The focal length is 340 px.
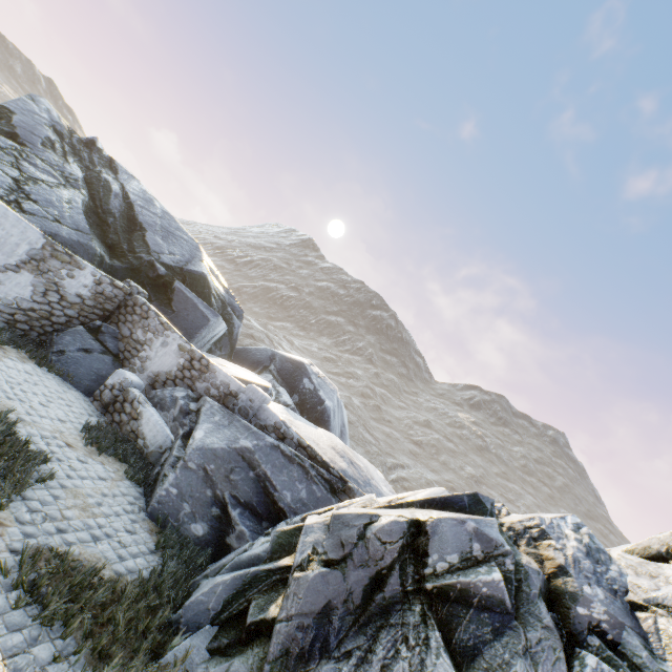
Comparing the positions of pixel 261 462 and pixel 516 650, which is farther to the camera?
pixel 261 462

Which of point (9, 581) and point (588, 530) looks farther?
point (588, 530)

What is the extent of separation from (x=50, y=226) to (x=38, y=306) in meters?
3.17

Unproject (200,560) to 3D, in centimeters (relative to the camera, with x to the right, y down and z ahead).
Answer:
(-270, 446, 668)

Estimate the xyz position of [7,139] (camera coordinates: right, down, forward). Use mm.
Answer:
(-12917, -7750, 13227)

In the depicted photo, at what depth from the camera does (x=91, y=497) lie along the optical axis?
20.9ft

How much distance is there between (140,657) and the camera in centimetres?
434

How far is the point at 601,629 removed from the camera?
400 cm

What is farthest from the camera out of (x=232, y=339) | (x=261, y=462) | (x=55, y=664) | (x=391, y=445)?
(x=391, y=445)

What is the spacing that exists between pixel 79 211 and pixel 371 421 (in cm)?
4401

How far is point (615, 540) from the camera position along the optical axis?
72.1 meters

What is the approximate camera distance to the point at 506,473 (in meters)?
67.2

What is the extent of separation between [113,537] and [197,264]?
1357cm

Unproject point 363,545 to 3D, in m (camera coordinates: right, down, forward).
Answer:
(0.39, 2.96, 4.75)

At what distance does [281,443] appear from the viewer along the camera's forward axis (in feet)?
29.0

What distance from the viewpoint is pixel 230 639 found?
181 inches

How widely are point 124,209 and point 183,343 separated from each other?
9.24 metres

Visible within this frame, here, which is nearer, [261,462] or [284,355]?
[261,462]

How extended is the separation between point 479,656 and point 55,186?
706 inches

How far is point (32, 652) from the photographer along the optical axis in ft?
12.1

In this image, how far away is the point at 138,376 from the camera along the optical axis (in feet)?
35.2

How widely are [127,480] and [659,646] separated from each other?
924 cm

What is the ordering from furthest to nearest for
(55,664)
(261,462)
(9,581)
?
(261,462), (9,581), (55,664)
